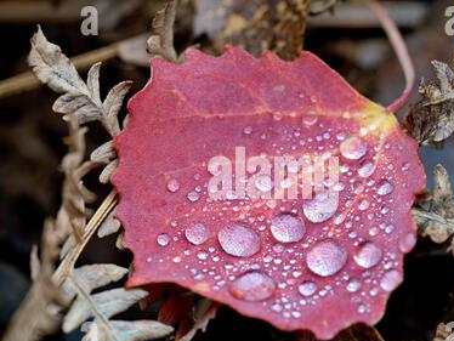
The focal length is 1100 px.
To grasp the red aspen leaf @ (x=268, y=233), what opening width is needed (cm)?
5.2 centimetres.
